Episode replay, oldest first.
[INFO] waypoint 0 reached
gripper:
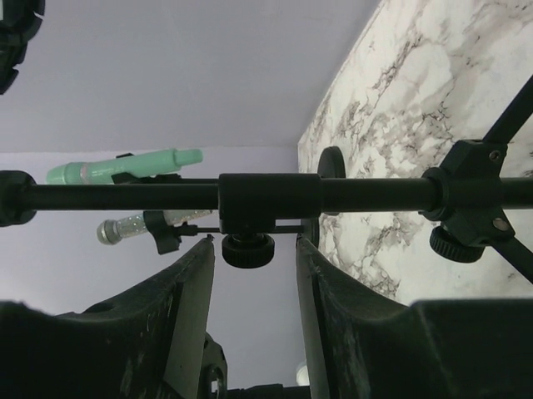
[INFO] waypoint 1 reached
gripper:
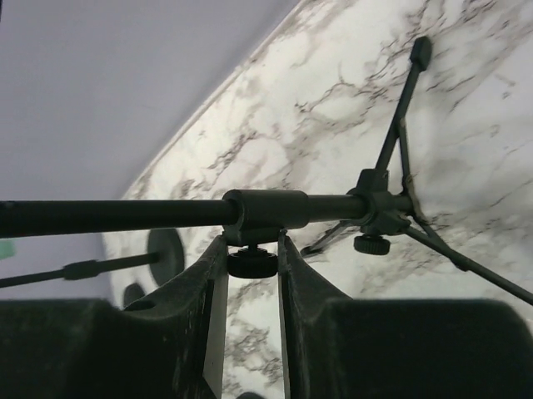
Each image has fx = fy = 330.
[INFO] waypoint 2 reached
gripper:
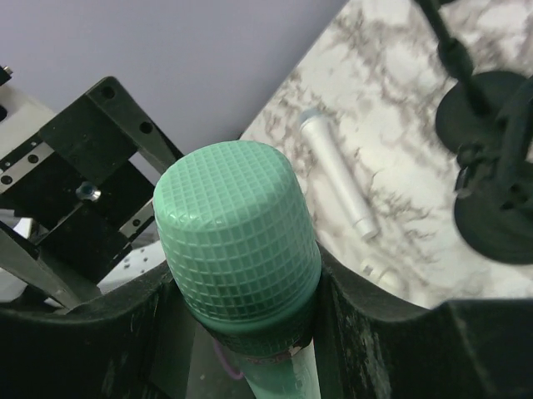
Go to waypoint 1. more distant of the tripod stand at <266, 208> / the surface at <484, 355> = tripod stand at <266, 208>
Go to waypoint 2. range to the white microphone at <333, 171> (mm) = 479
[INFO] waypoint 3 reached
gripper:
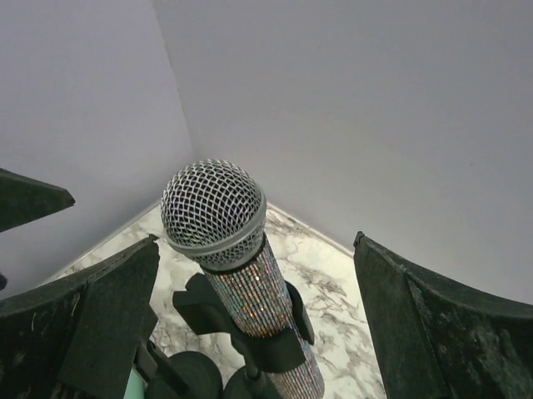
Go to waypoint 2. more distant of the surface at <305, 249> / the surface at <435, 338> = surface at <305, 249>
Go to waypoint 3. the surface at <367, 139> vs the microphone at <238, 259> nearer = microphone at <238, 259>
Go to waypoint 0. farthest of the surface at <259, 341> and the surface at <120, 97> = surface at <259, 341>
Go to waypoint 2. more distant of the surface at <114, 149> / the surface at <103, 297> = surface at <114, 149>
